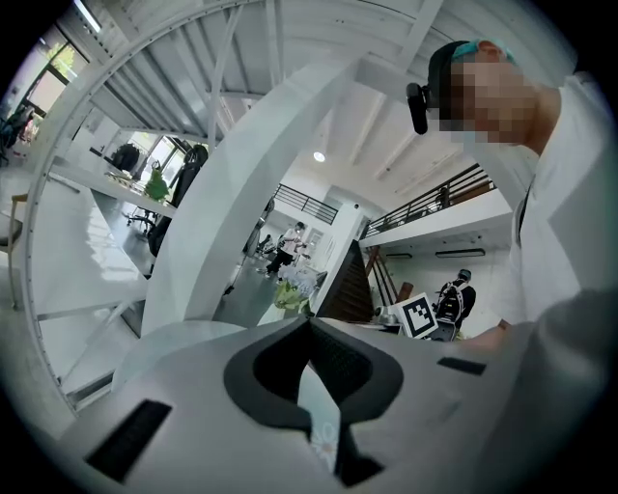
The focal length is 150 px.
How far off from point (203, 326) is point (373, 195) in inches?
252.11

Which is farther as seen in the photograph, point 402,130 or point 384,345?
point 402,130

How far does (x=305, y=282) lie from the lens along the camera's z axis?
0.41m

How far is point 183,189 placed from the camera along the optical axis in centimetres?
81.9

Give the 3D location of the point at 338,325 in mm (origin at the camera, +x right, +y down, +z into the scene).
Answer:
(21, 55, 94)

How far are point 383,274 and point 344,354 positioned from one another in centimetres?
377.8

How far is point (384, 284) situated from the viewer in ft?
9.98

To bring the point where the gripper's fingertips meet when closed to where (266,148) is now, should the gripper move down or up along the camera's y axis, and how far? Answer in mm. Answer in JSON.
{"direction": "up", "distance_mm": 397}

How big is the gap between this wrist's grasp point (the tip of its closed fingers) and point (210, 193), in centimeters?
51.3

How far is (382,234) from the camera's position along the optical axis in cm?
404.0

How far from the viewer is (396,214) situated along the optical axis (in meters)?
3.93

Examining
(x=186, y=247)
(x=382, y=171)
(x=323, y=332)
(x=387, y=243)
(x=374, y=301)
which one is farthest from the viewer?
(x=382, y=171)

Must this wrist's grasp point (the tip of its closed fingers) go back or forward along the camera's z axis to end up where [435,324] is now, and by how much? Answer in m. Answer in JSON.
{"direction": "forward", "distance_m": 0.063}

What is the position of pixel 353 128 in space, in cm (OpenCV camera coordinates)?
(150.0, -395.9, 397.9)

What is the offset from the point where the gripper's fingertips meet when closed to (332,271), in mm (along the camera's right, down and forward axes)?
(371, 343, 2185)

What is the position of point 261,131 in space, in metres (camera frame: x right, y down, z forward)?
(-0.178, -0.430, 0.446)

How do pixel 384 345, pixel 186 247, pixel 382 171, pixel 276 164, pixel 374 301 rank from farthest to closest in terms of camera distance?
pixel 382 171 > pixel 374 301 > pixel 276 164 > pixel 186 247 > pixel 384 345

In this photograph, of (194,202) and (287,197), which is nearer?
(194,202)

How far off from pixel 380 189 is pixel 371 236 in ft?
7.65

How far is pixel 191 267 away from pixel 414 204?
4500 mm

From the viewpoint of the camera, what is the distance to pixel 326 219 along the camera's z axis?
5.74m

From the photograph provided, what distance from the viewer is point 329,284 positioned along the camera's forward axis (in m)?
2.27

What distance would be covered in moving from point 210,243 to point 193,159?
87.6 cm

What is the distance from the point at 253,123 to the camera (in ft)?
1.48

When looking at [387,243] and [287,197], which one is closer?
[387,243]

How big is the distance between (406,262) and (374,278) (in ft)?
3.70

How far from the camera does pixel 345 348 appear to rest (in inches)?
2.68
